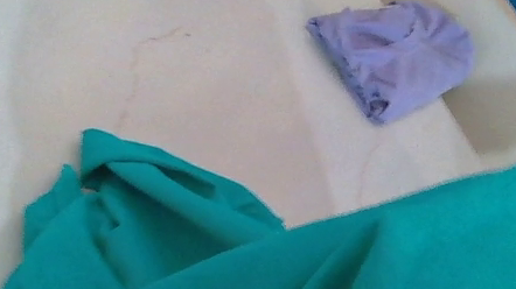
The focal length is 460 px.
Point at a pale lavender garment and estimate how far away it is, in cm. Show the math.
Pixel: (399, 55)
Edge pixels: (374, 9), (434, 100)
Apparent size = √((434 - 374)² + (100 - 9)²) = 109 px
True size ≈ 14.0 cm
Distance = focal length · true size / apparent size = 460 · 14.0 / 109 = 59.1 cm
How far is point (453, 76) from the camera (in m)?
0.625
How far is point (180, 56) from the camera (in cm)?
42.7
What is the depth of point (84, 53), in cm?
37.2
